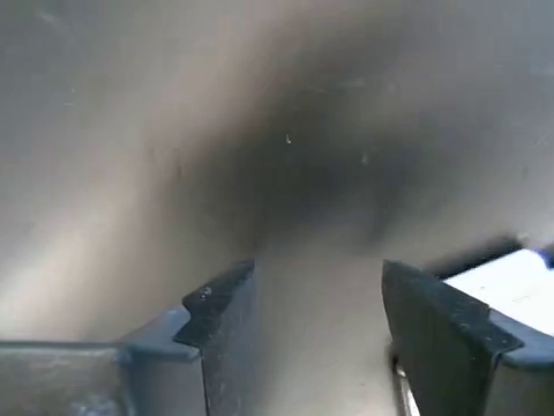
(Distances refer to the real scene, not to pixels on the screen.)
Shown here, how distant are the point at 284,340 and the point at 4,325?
10.6cm

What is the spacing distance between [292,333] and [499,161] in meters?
0.09

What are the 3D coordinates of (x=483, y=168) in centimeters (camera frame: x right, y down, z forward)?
(6.1, -1.2, 11.0)

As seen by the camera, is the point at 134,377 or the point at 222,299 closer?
the point at 134,377

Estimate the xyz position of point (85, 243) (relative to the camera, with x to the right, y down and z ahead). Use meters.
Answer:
(-0.064, 0.012, 0.124)

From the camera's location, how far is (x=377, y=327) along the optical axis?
0.13 m

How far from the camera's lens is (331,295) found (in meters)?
0.13

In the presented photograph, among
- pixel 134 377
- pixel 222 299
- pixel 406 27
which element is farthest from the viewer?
pixel 406 27

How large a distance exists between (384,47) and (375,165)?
0.03 meters

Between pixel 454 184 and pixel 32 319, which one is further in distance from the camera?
pixel 32 319

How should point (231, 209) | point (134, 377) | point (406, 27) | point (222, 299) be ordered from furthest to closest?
point (231, 209), point (406, 27), point (222, 299), point (134, 377)

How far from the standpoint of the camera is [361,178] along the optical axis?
113 mm

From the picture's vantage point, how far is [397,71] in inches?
4.01

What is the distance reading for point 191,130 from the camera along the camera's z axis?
110 mm

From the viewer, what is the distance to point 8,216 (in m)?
0.12

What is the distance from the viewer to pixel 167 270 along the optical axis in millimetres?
127

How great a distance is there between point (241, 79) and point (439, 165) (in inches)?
2.46

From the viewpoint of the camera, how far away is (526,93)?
0.336 ft

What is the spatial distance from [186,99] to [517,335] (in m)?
0.10

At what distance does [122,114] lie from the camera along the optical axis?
109mm

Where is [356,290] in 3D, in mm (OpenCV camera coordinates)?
(27, 28, 126)

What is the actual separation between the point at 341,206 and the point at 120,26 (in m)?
0.08

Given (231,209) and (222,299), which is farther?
(231,209)
